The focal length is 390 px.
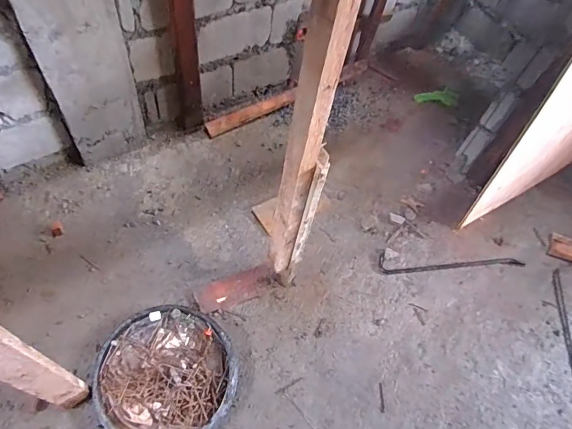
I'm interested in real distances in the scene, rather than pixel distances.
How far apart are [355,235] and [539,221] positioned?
3.253ft

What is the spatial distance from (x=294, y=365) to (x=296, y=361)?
0.051 feet

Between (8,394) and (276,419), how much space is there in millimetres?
933

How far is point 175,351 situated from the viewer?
4.504 feet

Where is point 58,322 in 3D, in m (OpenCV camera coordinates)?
(-0.870, 0.412, 1.399)

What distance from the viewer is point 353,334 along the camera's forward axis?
4.987ft

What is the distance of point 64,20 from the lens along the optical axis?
4.608 ft

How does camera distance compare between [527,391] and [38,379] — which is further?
[527,391]

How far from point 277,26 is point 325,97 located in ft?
4.505

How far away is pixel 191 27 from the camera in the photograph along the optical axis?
1735 millimetres

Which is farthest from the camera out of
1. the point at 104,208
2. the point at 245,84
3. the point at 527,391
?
the point at 245,84

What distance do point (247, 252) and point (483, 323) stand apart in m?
1.023

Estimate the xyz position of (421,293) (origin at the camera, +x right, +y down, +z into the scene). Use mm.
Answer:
(567, 337, 1670)

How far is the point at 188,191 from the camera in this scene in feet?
6.051

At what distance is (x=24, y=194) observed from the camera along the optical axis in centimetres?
171.8

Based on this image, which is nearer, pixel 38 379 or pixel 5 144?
pixel 38 379

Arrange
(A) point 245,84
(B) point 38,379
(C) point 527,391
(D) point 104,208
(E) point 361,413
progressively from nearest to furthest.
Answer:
(B) point 38,379 < (E) point 361,413 < (C) point 527,391 < (D) point 104,208 < (A) point 245,84

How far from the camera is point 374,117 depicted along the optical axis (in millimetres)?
2301

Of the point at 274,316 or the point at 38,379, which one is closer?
the point at 38,379

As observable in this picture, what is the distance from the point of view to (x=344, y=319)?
1551 mm

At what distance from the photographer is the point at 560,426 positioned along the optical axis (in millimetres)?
1476

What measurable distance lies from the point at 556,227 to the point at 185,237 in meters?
1.814

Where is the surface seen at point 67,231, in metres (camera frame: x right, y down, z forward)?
(-0.956, 0.074, 1.637)
